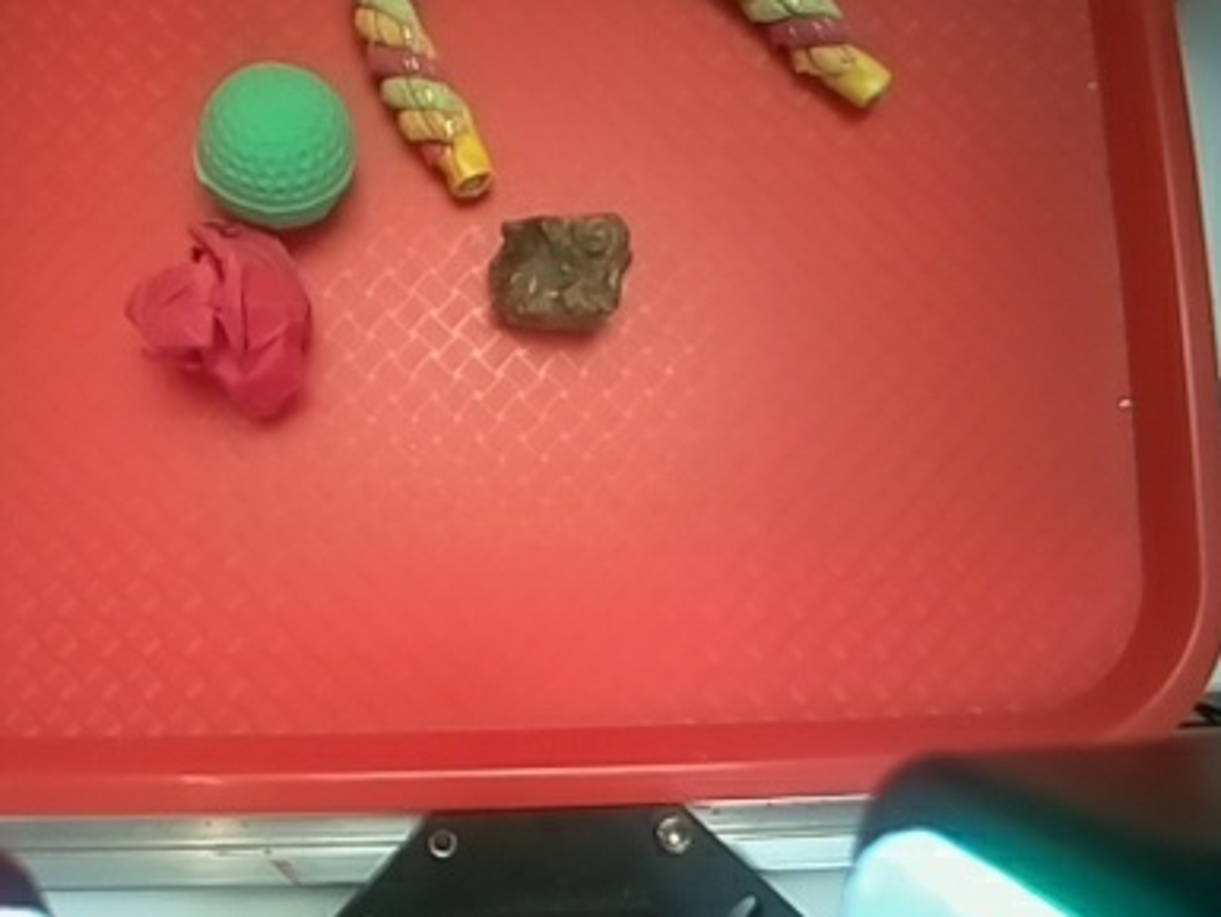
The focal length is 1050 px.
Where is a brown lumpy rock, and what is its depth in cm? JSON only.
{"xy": [562, 268], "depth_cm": 26.1}
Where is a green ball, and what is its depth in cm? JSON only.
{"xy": [277, 147], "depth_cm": 25.0}
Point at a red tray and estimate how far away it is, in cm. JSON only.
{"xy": [464, 623], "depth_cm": 27.6}
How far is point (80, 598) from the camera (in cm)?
27.4
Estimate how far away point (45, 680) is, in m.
0.27
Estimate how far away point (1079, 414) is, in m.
0.29
